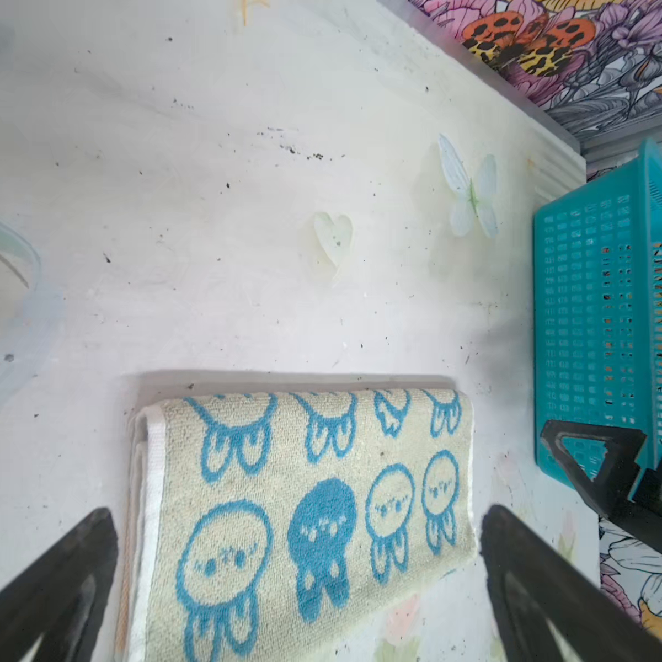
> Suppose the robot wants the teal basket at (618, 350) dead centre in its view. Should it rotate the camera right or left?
right
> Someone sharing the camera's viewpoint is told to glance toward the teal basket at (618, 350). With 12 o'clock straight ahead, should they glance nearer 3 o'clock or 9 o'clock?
3 o'clock
